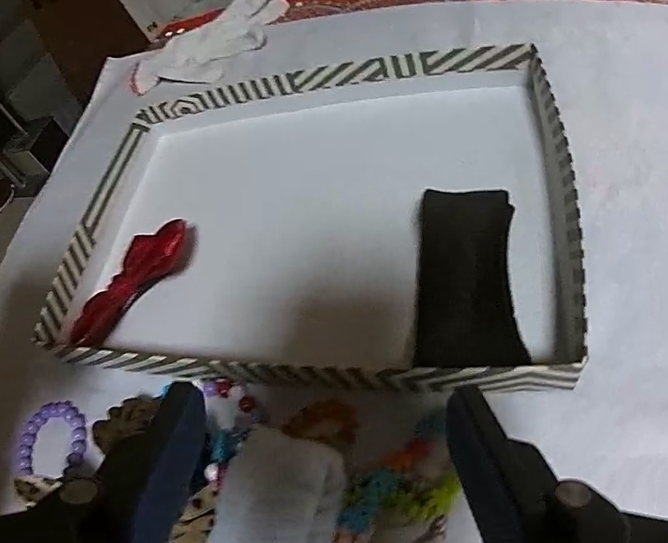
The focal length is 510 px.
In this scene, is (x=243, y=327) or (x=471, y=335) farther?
(x=243, y=327)

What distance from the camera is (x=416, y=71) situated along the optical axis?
0.334 meters

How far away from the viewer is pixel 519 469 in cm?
8.5

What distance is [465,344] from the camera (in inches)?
8.59

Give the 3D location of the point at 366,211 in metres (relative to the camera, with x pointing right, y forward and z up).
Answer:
(0.020, 0.309, 0.037)

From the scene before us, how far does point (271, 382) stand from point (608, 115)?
276 millimetres

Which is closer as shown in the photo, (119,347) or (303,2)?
(119,347)

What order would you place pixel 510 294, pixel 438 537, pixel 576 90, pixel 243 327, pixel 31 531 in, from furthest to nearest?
1. pixel 576 90
2. pixel 243 327
3. pixel 510 294
4. pixel 438 537
5. pixel 31 531

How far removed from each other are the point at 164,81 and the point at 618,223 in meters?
0.457

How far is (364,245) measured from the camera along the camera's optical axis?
0.296m

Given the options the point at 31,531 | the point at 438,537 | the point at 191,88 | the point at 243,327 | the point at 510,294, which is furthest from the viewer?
the point at 191,88

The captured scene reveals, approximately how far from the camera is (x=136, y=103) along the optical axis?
1.613ft

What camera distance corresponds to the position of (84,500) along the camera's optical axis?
7.2 centimetres

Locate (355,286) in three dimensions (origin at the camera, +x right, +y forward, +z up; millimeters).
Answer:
(12, 283, -9)

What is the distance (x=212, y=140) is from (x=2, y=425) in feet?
0.945

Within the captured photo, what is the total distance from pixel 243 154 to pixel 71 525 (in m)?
0.338

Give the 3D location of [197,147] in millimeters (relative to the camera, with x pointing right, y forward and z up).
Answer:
(-114, 402, 103)

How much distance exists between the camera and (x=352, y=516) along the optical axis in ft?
0.665

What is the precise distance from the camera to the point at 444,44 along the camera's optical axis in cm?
38.4

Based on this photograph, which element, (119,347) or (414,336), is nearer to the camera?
(414,336)

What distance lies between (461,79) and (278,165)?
14.6cm

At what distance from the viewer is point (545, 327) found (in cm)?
23.5

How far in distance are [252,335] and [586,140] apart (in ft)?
0.801
